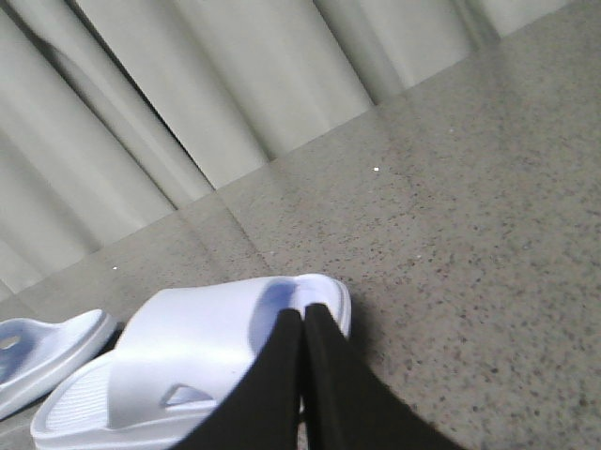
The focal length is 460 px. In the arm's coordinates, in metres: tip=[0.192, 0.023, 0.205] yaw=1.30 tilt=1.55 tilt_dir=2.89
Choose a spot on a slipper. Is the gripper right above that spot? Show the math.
Slipper: at (184, 351)
Where the gripper would land: below the picture
Offset right in the picture ≈ -0.094 m
Offset up in the picture ≈ 0.099 m
Picture right, in the arm's axes = (cos(yaw), sin(yaw)) = (cos(1.30), sin(1.30)) = (0.267, 0.964)
Picture up, in the arm's axes = (-sin(yaw), cos(yaw)) = (-0.964, 0.267)
Move = offset right × picture right + offset up × picture up = -0.094 × (0.267, 0.964) + 0.099 × (-0.964, 0.267) = (-0.121, -0.064) m
Target = tip + move = (0.192, 0.023) + (-0.121, -0.064) = (0.071, -0.041) m
Length of the move = √((-0.121)² + (-0.064)²) = 0.137 m
Lined up (within 0.02 m)? 0.137 ≥ 0.02, so no
